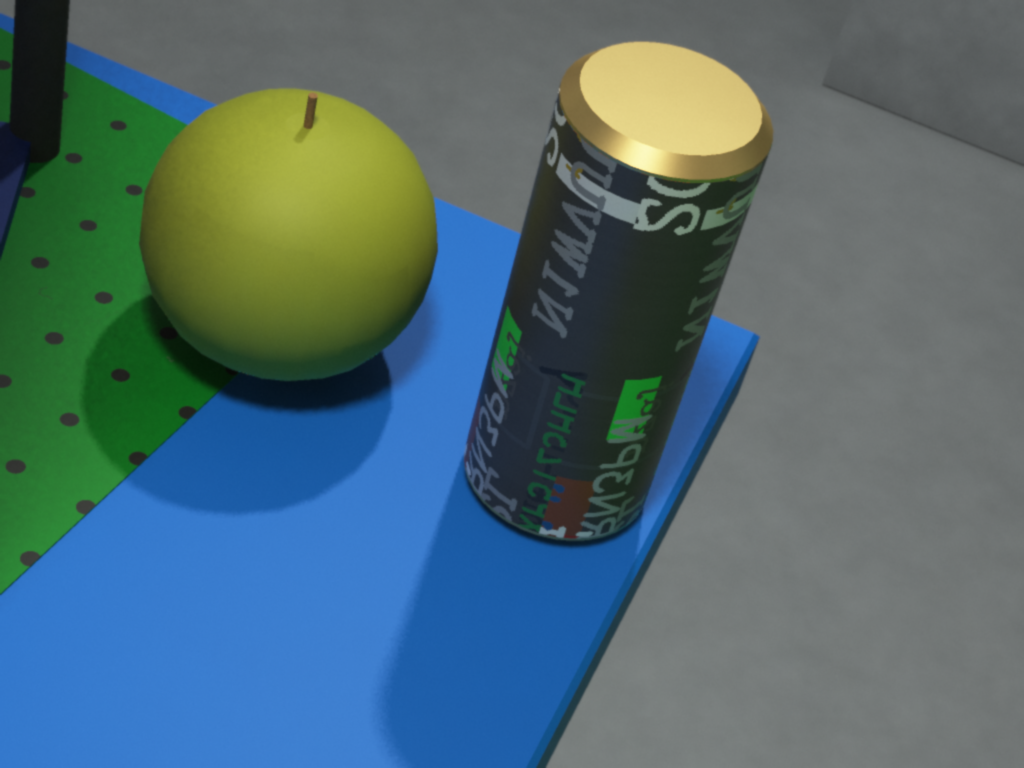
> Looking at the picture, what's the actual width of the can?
roughly 5.1 cm
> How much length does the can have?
roughly 13.8 cm
